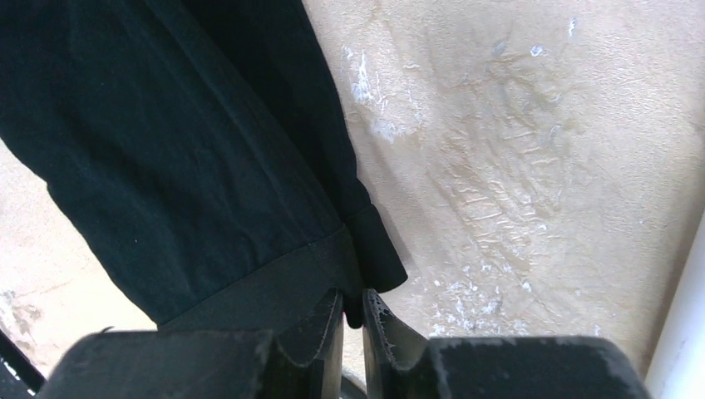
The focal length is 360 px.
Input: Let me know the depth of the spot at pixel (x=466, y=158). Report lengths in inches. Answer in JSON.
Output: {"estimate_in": 6.1}
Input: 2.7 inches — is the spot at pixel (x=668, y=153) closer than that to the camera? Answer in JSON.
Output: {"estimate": false}
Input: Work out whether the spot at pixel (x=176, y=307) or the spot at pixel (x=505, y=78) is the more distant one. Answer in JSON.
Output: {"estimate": "spot at pixel (x=176, y=307)"}
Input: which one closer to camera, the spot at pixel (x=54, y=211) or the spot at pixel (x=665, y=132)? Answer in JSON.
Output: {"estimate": "spot at pixel (x=665, y=132)"}
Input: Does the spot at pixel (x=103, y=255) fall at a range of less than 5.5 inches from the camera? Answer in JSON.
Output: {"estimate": false}
